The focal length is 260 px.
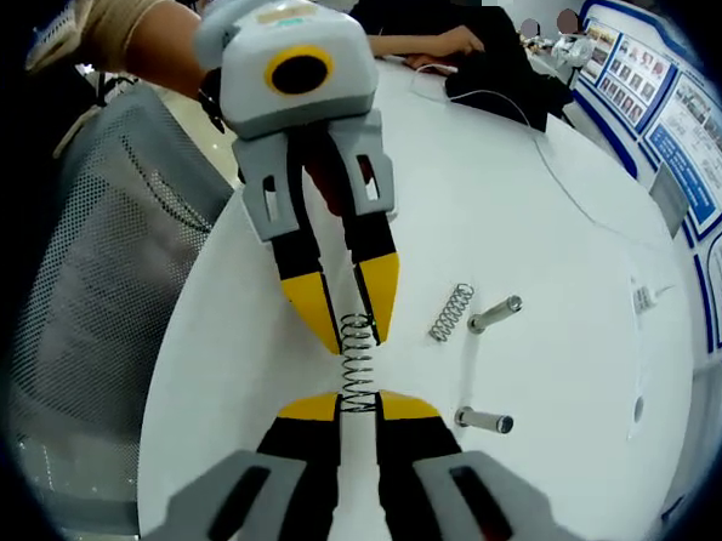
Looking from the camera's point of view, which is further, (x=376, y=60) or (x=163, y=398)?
(x=376, y=60)

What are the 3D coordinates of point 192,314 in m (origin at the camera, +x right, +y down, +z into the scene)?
(-0.144, 0.038, 0.183)

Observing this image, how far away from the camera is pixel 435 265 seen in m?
0.219

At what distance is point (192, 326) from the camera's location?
178 millimetres

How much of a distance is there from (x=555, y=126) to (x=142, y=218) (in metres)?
0.778

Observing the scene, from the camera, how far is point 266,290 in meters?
0.197

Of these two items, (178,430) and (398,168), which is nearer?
(178,430)

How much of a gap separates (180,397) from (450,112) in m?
0.506

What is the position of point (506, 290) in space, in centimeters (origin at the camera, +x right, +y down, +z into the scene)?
(13.7, 1.9, 21.4)

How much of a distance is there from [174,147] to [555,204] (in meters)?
0.459

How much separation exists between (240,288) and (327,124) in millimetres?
144

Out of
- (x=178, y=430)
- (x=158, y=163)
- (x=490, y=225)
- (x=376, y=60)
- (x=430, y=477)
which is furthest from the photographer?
(x=376, y=60)

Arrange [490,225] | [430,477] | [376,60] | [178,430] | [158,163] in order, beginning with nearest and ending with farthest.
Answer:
[430,477], [178,430], [158,163], [490,225], [376,60]

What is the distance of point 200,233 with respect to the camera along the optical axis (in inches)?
10.02

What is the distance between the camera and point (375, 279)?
5.09 inches

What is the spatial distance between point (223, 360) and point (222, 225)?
0.129 metres

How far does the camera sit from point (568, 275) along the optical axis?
0.229 m

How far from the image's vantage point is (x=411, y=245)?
225 mm

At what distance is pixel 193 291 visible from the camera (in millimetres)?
191

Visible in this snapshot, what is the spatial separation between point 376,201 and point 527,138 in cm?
41.9

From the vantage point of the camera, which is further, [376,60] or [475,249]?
[376,60]

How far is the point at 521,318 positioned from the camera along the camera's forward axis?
0.203 metres

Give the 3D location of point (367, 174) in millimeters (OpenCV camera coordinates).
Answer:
(3, -53, 134)
